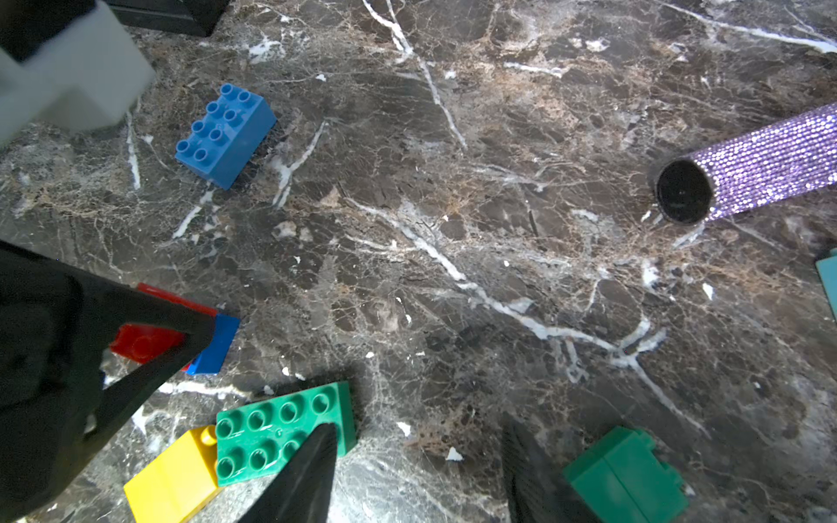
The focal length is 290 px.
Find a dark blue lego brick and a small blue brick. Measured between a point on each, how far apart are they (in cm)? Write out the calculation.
Dark blue lego brick: at (207, 364), depth ≈ 16.8 cm
Small blue brick: at (225, 138), depth ≈ 19.6 cm
Gap across the image ≈ 13.2 cm
Depth gap = 19.6 − 16.8 = 2.8 cm
Total distance = √(gap across the image² + depth gap²) = √(13.2² + 2.8²) = 13.5 cm
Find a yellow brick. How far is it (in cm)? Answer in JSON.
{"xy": [172, 487], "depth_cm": 14.8}
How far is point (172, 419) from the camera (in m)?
0.171
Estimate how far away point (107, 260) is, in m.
0.203
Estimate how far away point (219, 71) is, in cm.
24.4
